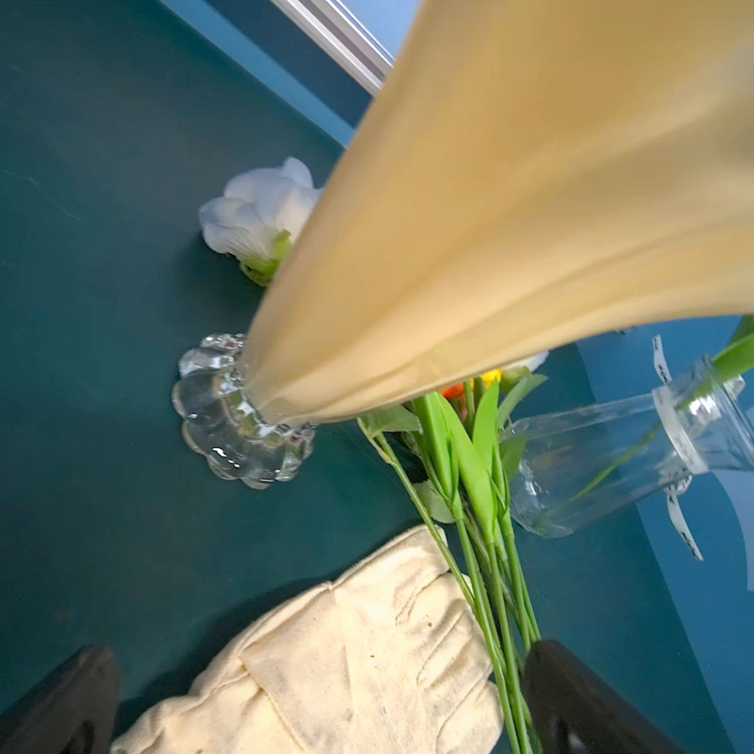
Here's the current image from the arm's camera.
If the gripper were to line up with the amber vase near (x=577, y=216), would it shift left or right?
Right
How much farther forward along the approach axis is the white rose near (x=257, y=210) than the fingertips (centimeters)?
19.6 cm
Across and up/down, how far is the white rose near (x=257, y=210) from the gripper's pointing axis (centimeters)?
3.9 cm to the left; 7.1 cm up
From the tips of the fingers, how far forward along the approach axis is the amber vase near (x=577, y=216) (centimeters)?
3.8 cm
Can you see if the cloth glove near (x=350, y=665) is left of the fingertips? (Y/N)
N
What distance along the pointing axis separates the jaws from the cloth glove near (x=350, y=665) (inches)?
3.0 in
